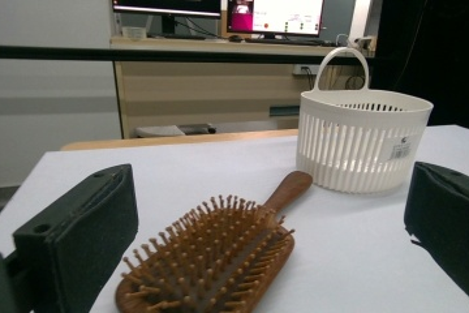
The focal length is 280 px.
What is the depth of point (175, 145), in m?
0.45
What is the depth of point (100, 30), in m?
1.19
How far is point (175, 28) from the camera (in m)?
1.74
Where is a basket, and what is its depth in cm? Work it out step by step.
Position in the image: (361, 138)
Opposite edges: (301, 104), (417, 145)
Size in pixels = √((417 − 301)² + (145 − 104)²) = 123 px
True size ≈ 13.8 cm
Depth = focal length × true size ÷ size in pixels = 280 × 13.8 ÷ 123 = 31.4 cm
